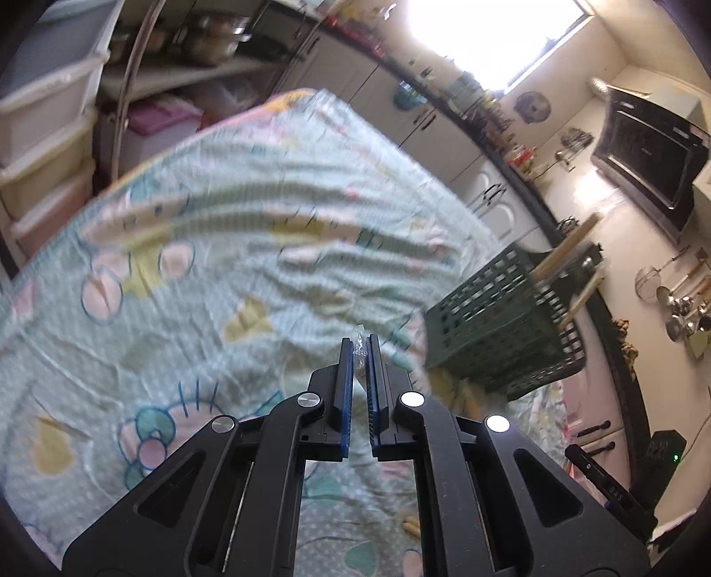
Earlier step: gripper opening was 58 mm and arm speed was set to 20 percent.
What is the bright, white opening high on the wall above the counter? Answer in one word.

Window

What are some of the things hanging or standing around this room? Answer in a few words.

Basket, cabinets, ladles, pots, storage bins, window

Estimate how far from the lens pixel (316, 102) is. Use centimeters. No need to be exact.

around 45 cm

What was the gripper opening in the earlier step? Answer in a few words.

58 mm

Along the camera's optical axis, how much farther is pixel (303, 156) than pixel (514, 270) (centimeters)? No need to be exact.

around 11 cm

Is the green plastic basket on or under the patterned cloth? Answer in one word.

On

